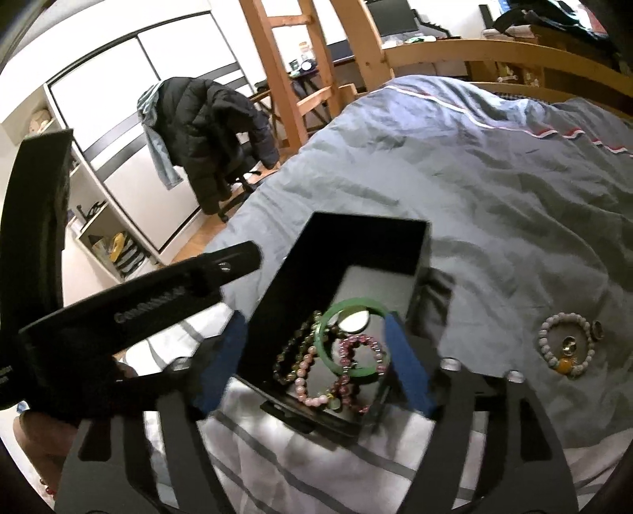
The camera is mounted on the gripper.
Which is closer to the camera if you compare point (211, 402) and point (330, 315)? point (211, 402)
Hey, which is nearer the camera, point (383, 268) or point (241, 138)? point (383, 268)
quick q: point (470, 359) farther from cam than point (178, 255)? nope
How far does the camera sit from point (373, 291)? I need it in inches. 9.5
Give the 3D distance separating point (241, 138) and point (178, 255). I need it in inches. 41.3
